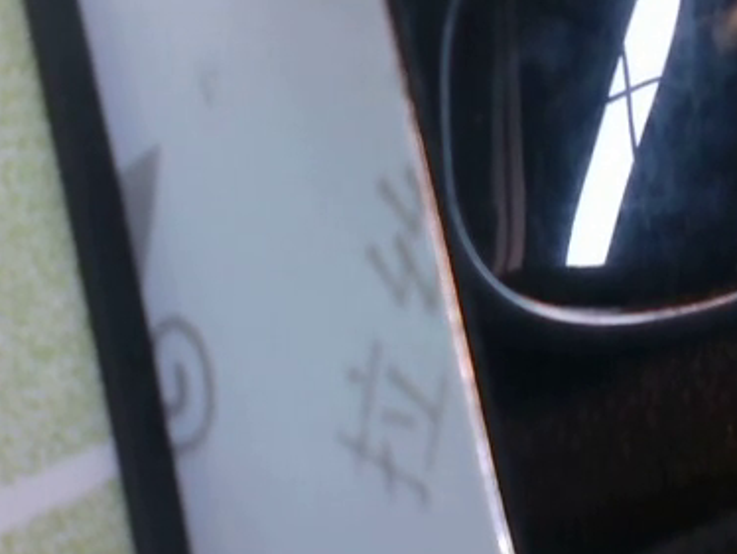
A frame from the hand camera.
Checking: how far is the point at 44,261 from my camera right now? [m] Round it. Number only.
0.10
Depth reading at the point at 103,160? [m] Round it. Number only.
0.10
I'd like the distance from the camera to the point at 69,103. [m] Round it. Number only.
0.10
